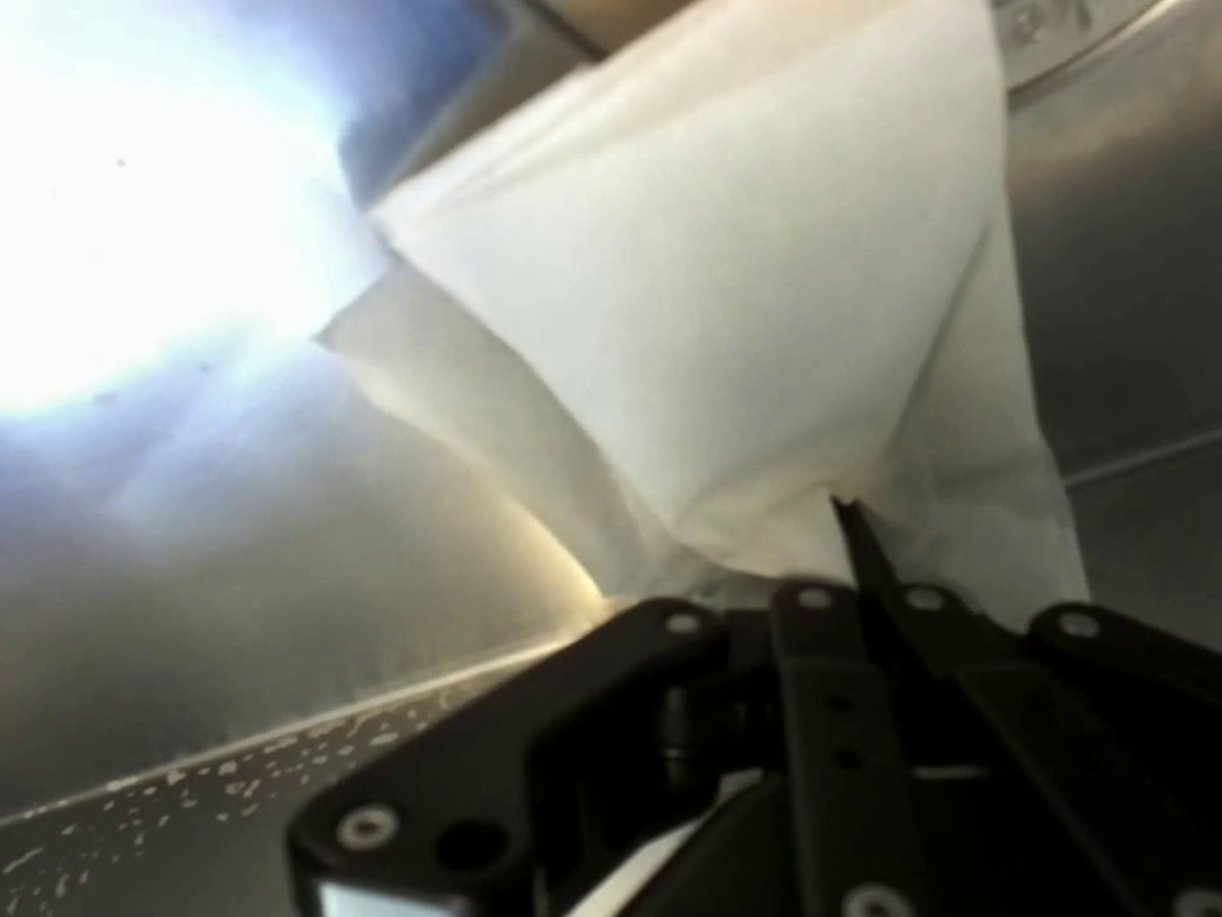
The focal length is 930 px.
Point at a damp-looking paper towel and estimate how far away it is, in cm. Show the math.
Position in the image: (690, 320)
Opposite edges: (348, 311), (1020, 311)
Apparent size = 1020 - 348 = 672 px
Actual size: about 9.6 cm
Distance = focal length * actual size / apparent size = 930 * 9.6 / 672 = 13.3 cm
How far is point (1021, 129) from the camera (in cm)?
12.6
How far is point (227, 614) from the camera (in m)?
0.166
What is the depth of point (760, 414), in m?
0.139
